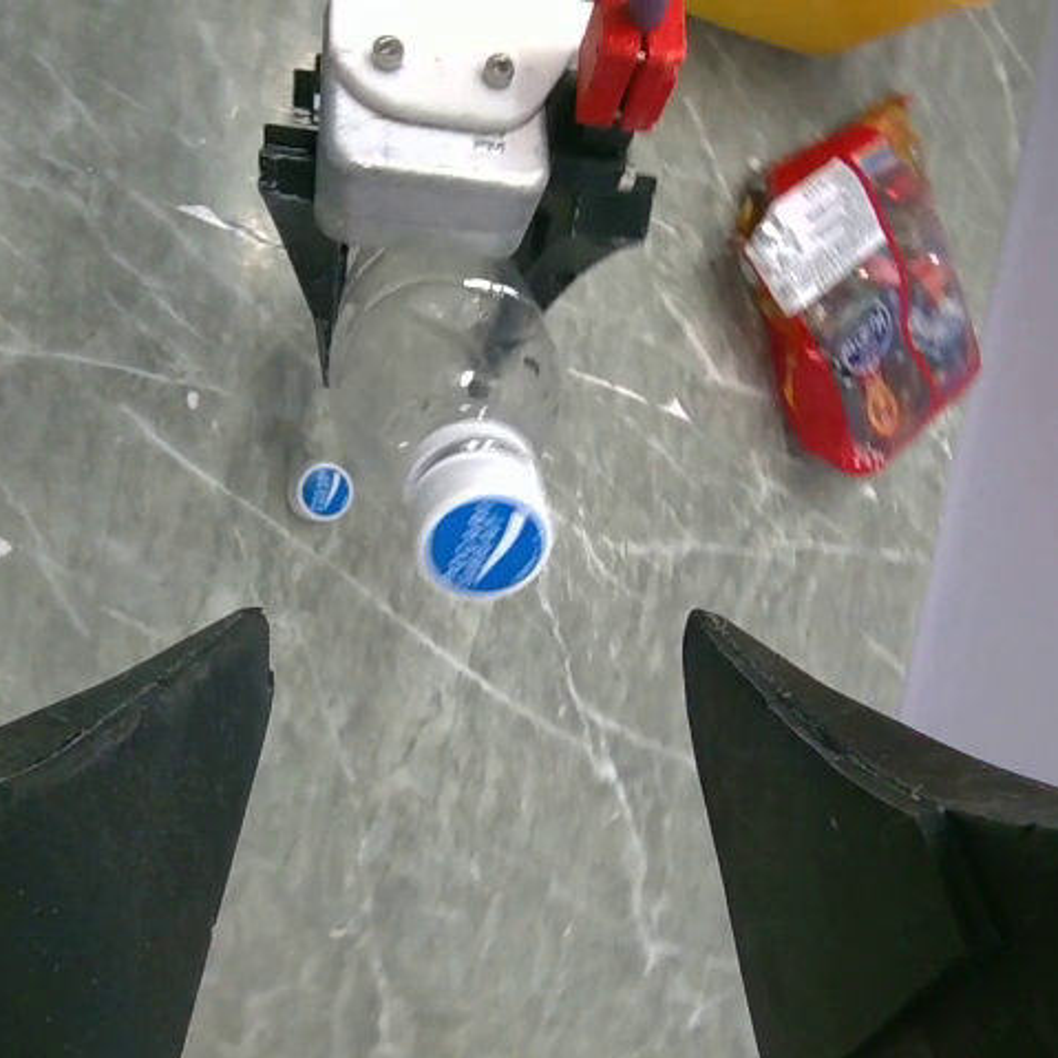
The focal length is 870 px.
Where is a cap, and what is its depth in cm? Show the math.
Pixel: (323, 491)
Opposite edges: (290, 492), (352, 492)
Span in pixels = 352 - 290 = 62 px
Actual span ≈ 3.0 cm
Distance from the camera = focal length · actual span / span in pixels = 870 · 3.0 / 62 = 42.1 cm
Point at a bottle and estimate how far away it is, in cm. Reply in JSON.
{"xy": [447, 385], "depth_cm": 20.1}
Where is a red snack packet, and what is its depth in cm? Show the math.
Pixel: (844, 248)
Opposite edges: (813, 147), (902, 450)
Span in pixels = √((902 - 813)² + (450 - 147)²) = 316 px
Actual span ≈ 20.3 cm
Distance from the camera = focal length · actual span / span in pixels = 870 · 20.3 / 316 = 55.9 cm
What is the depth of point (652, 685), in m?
0.561
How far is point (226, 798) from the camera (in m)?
0.128
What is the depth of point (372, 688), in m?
0.467
